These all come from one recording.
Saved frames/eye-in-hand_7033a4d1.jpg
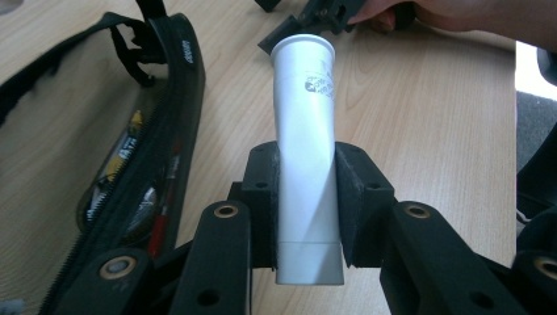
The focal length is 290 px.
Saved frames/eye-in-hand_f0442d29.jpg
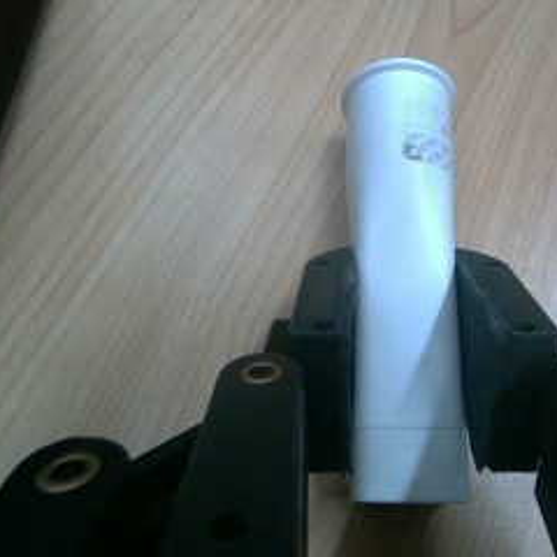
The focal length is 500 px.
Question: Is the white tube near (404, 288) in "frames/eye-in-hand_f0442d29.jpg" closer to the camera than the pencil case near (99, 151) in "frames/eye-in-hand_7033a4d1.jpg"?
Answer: Yes

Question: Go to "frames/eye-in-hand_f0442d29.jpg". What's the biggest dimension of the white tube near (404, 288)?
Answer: 8cm

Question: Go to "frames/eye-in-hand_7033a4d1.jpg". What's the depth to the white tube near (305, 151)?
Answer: 10cm

